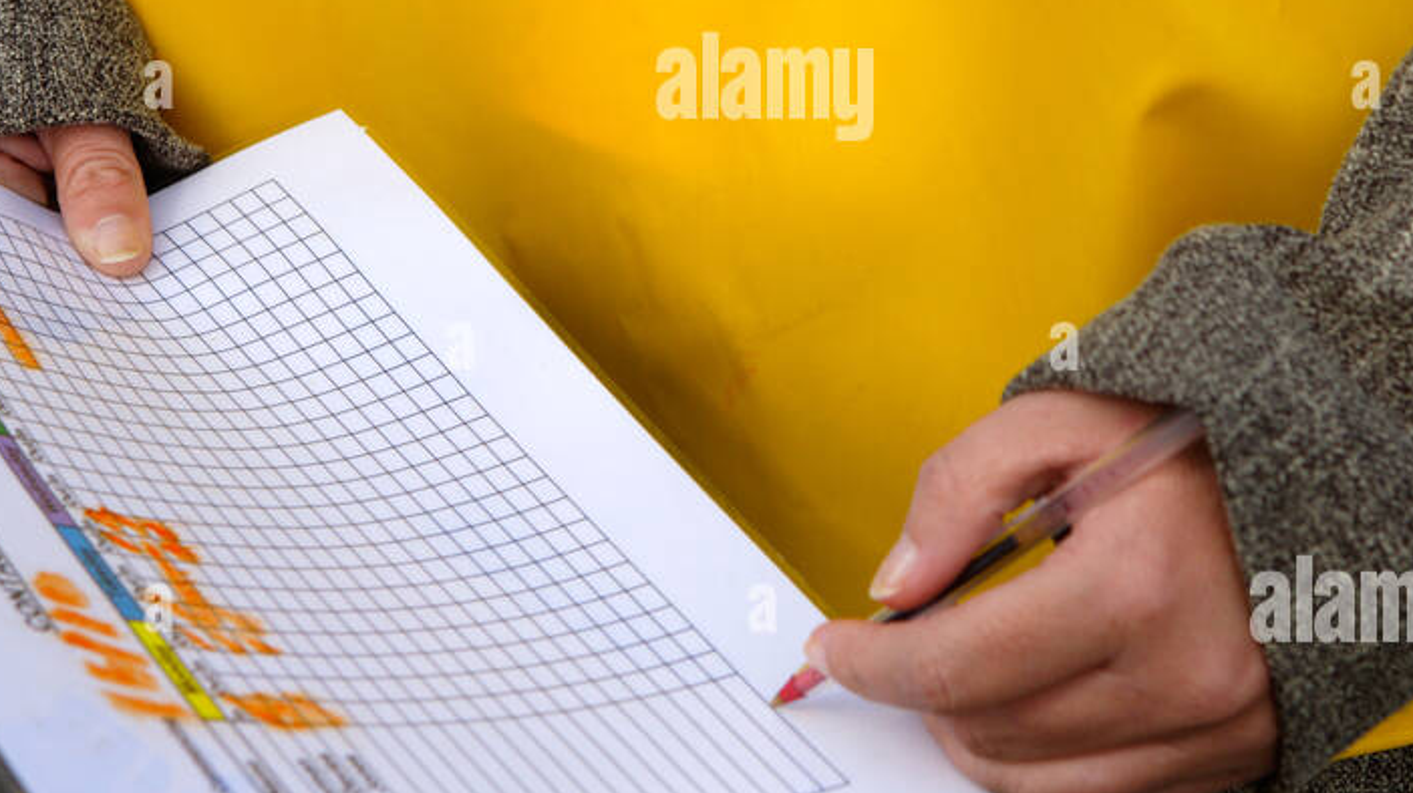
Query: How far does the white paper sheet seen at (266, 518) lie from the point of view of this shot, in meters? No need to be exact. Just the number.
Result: 0.84
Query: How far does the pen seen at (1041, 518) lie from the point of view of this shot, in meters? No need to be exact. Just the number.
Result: 0.77
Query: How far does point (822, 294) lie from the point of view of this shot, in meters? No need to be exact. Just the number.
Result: 0.88
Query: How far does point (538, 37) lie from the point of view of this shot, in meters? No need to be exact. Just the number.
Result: 0.92
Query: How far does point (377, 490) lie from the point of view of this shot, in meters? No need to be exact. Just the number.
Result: 0.86
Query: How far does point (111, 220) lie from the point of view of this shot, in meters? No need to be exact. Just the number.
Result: 0.93
